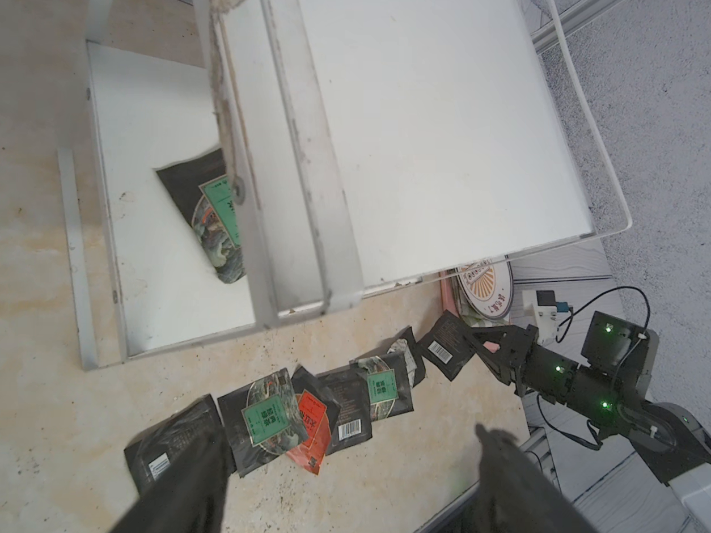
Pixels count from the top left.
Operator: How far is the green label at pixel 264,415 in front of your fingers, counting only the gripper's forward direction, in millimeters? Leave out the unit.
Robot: 223
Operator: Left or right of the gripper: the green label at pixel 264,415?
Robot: left
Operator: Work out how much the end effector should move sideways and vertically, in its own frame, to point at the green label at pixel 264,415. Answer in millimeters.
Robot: 83 left, 276 down
